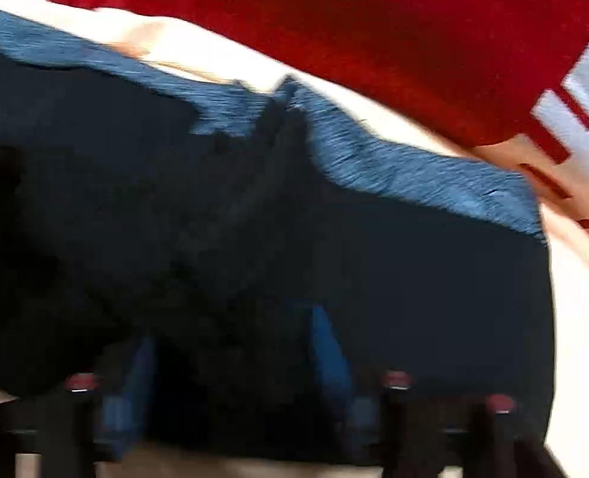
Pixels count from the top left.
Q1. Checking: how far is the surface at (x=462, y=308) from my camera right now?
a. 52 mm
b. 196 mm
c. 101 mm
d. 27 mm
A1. b

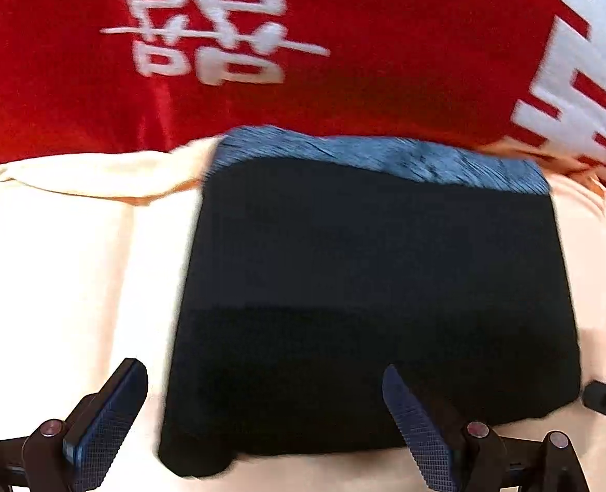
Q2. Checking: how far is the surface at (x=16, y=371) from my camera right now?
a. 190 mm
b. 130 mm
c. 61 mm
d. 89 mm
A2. a

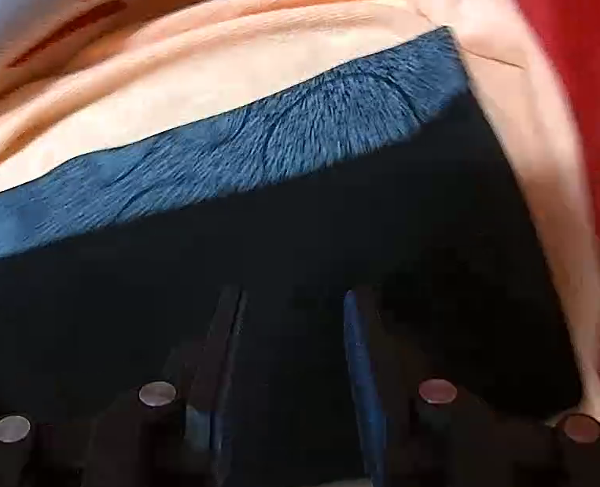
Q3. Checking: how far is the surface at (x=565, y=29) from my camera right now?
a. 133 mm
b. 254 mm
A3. a

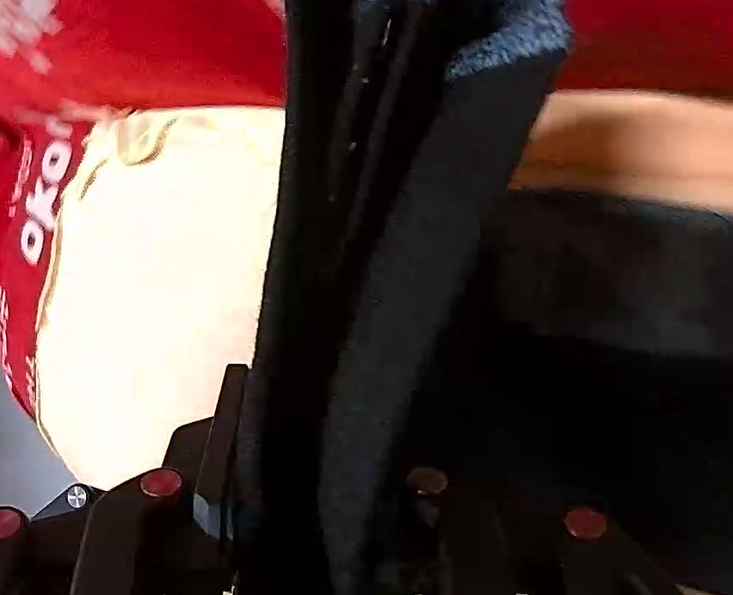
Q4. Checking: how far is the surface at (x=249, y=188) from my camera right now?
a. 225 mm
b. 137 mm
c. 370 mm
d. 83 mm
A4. c

